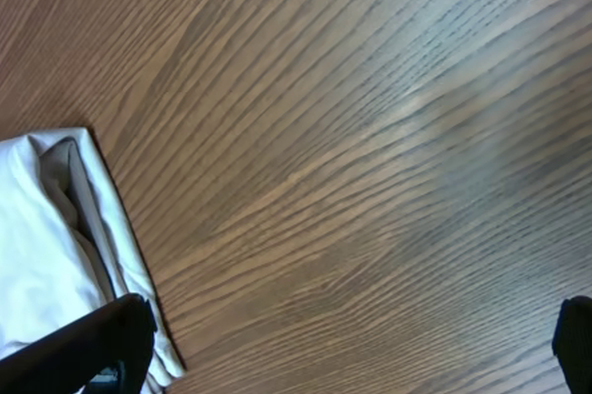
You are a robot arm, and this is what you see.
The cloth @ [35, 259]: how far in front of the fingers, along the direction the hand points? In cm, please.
19.9 cm.

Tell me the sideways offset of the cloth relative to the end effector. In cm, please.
25.0 cm left.

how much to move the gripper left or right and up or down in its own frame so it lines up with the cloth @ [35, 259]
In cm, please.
25.0 cm left, then 13.9 cm down.

